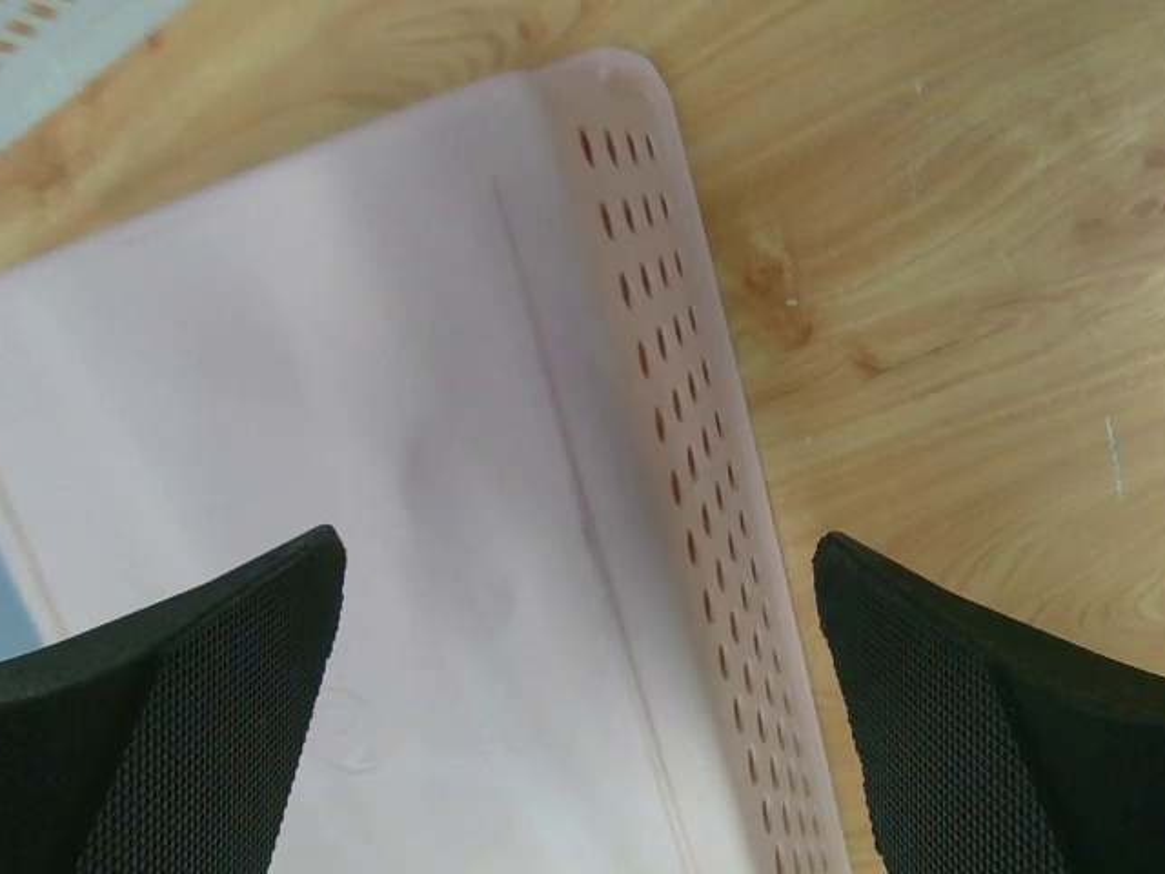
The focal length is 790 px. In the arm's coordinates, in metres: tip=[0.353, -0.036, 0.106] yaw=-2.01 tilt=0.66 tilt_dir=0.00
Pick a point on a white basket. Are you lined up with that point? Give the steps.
White basket: at (392, 345)
Going straight down, the gripper lands at: (678, 423)
Gap right in the image ≈ -0.033 m
Gap up in the image ≈ 0.037 m
Image right, in the arm's axes = (cos(yaw), sin(yaw)) = (cos(-2.01), sin(-2.01)) = (-0.425, -0.905)
Image up, in the arm's axes = (-sin(yaw), cos(yaw)) = (0.905, -0.425)
Move = gap right · image right + gap up · image up = -0.033 · (-0.425, -0.905) + 0.037 · (0.905, -0.425) = (0.048, 0.014) m
Goal = tip + move = (0.353, -0.036) + (0.048, 0.014) = (0.401, -0.022) m
Distance to move = √(0.048² + 0.014²) = 0.050 m
Lined up (within 0.02 m)? 0.050 ≥ 0.02, so no
